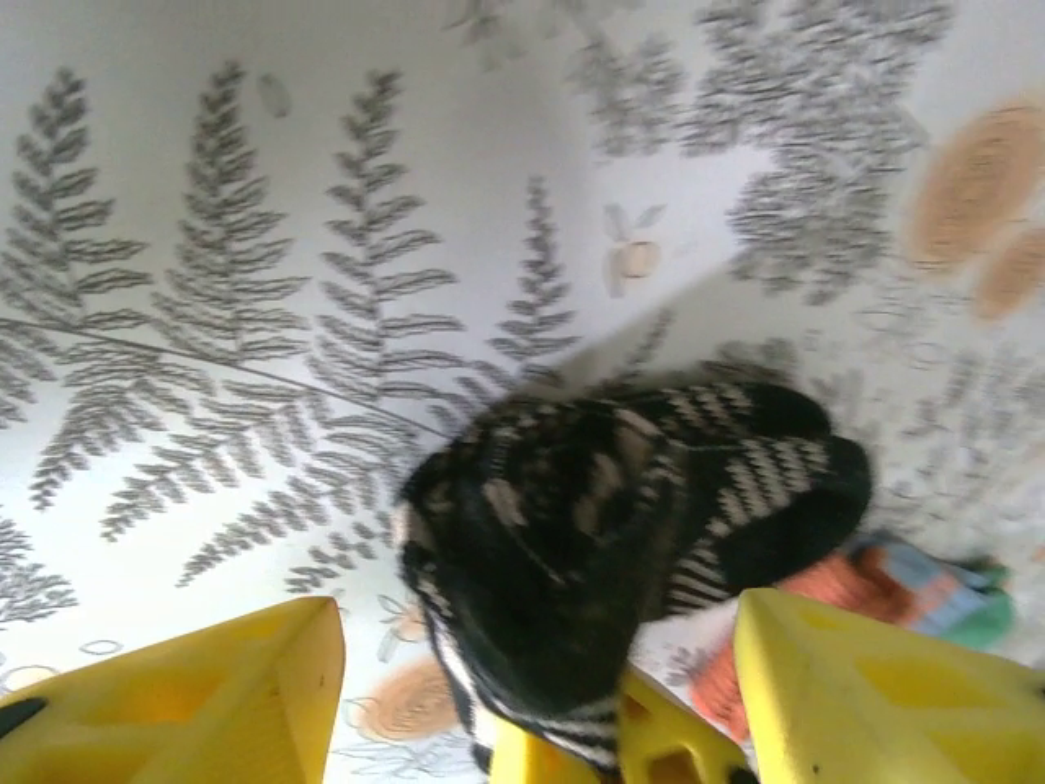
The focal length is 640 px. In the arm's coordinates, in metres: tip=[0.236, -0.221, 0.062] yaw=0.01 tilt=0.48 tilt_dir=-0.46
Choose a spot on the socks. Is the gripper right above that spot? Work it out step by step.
Socks: at (621, 523)
Going straight down, the gripper lands at: (486, 525)
Error right in the image ≈ 0.023 m
Error up in the image ≈ -0.003 m
Image right, in the arm's axes = (cos(yaw), sin(yaw)) = (cos(0.01), sin(0.01)) = (1.000, 0.010)
Image up, in the arm's axes = (-sin(yaw), cos(yaw)) = (-0.010, 1.000)
Move = error right * image right + error up * image up = 0.023 * (1.000, 0.010) + (-0.003) * (-0.010, 1.000) = (0.023, -0.003) m
New position = tip + move = (0.236, -0.221) + (0.023, -0.003) = (0.259, -0.224) m
Distance to move = sqrt(0.023^2 + (-0.003)^2) = 0.023 m
Lined up (within 0.02 m)? 0.023 >= 0.02, so no
